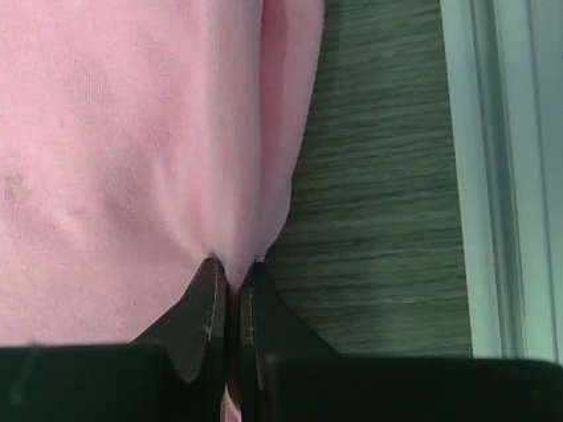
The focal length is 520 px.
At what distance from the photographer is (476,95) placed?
156 mm

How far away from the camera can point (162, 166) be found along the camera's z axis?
15.3 centimetres

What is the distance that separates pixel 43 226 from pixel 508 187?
14.6 centimetres

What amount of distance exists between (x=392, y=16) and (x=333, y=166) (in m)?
0.05

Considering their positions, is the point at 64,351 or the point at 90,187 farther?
the point at 90,187

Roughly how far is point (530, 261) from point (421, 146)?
1.89 inches

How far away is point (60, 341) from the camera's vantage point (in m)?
0.17

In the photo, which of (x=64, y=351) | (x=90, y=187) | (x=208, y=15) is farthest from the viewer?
(x=90, y=187)

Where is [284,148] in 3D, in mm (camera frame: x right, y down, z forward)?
(1, -18, 148)

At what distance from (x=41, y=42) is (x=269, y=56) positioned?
72mm

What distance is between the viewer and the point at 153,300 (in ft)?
0.53

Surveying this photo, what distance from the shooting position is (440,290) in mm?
163

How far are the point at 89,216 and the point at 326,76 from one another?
0.09 m

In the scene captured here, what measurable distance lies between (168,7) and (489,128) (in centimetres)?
10.0

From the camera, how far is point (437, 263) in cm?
16.2

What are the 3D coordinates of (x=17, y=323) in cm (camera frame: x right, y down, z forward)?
(-9.0, 3.9, 17.1)

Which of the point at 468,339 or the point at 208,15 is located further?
the point at 468,339

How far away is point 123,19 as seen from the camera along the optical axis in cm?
14.7

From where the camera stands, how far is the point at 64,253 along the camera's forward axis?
16.4 centimetres

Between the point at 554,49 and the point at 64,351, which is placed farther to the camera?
the point at 554,49

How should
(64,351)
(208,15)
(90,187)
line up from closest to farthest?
1. (64,351)
2. (208,15)
3. (90,187)

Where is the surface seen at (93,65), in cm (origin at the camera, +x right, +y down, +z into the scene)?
(-5.7, -4.4, 15.2)

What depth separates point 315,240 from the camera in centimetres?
16.6
